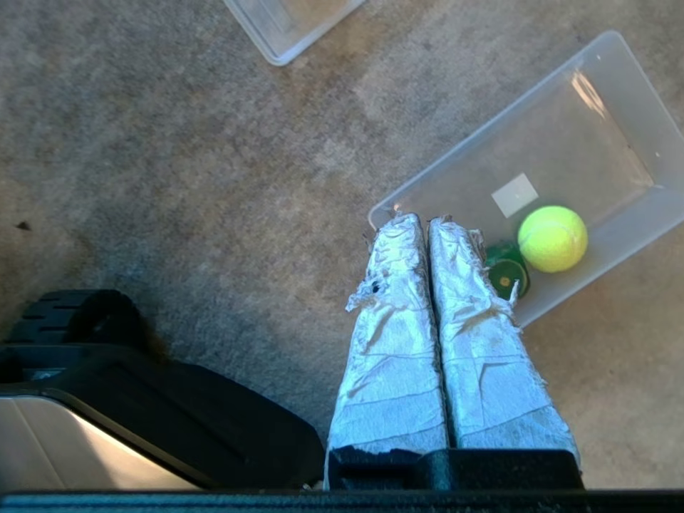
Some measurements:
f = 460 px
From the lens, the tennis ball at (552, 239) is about 43.5 centimeters away.
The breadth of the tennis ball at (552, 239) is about 6.4 centimeters.
